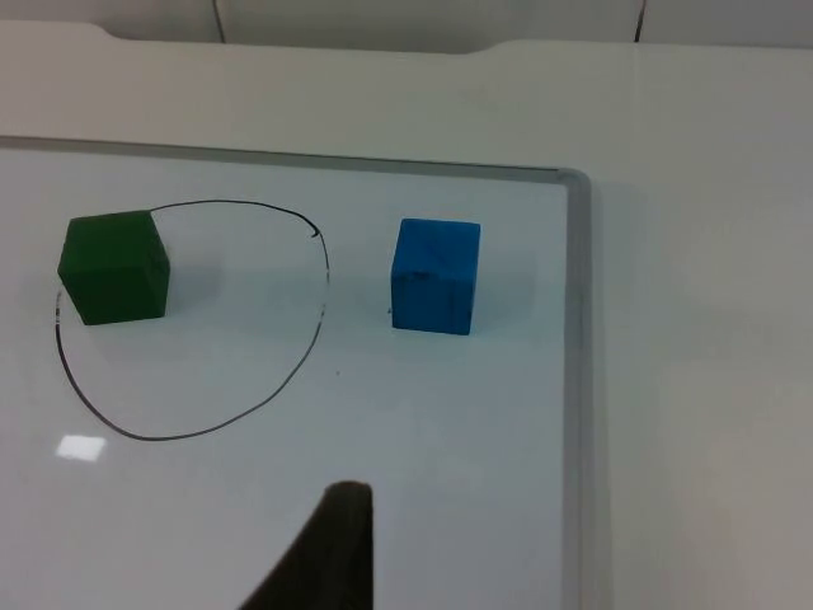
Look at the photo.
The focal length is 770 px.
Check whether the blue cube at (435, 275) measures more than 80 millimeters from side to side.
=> No
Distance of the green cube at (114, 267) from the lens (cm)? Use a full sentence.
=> The z-distance from the camera to the green cube at (114, 267) is 46 centimeters.
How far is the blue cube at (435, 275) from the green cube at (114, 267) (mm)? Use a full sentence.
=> The green cube at (114, 267) lies at a distance from the blue cube at (435, 275) of about 188 millimeters.
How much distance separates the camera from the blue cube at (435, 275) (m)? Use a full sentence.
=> The camera is separated from the blue cube at (435, 275) by 0.44 meters.
